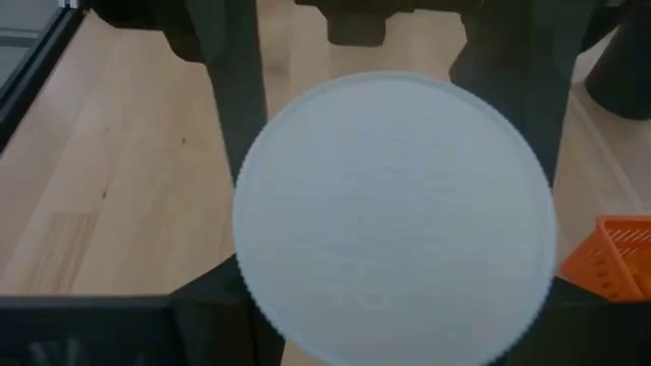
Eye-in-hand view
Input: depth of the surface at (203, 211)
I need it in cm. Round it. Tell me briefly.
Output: Relative to the camera, the surface at (203, 211) sits at a depth of 25 cm.
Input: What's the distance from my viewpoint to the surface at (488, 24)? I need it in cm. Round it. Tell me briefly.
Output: The depth of the surface at (488, 24) is 10 cm.
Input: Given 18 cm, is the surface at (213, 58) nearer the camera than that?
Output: yep
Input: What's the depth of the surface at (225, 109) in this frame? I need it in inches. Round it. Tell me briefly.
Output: The distance between the lens and the surface at (225, 109) is 3 in.
